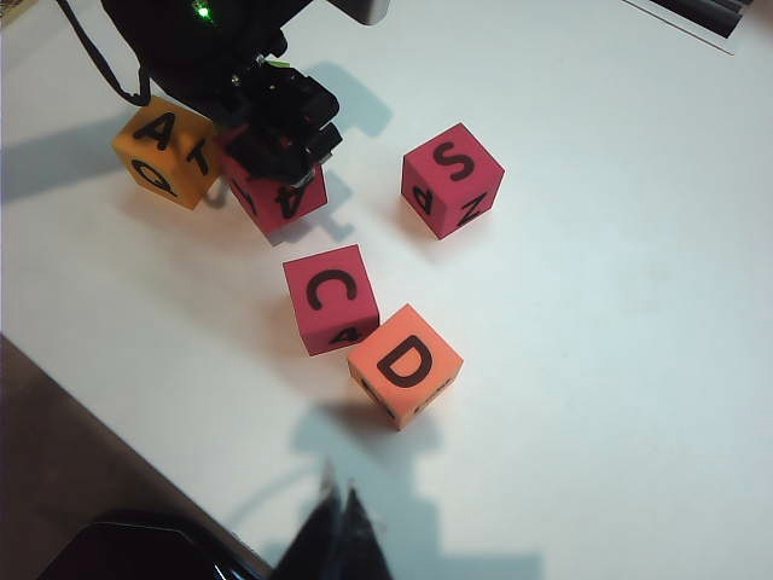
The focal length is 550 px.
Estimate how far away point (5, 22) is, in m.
0.48
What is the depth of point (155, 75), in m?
0.27
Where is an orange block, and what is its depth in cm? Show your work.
Position in the image: (404, 363)
Opposite edges: (374, 331), (434, 398)
Size in pixels = sqrt((434 - 374)^2 + (398 - 331)^2) = 90 px
True size: about 5.3 cm
Depth = focal length * true size / size in pixels = 550 * 5.3 / 90 = 32.4 cm
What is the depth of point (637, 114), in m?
0.46
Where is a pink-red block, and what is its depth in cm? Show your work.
Position in the image: (452, 178)
Opposite edges: (414, 209), (486, 150)
Size in pixels = sqrt((486 - 414)^2 + (209 - 150)^2) = 93 px
True size: about 6.8 cm
Depth = focal length * true size / size in pixels = 550 * 6.8 / 93 = 40.2 cm
